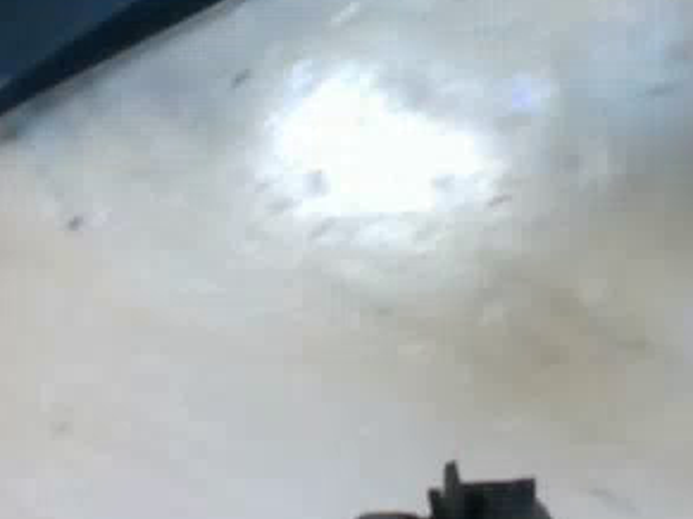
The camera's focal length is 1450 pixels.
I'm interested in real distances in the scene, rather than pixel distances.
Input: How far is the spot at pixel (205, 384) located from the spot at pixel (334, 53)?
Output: 0.051 m
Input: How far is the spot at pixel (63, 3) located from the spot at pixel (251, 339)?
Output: 0.052 m
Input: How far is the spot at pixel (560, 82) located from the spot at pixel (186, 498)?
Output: 0.081 m
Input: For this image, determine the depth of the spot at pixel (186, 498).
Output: 0.209 m
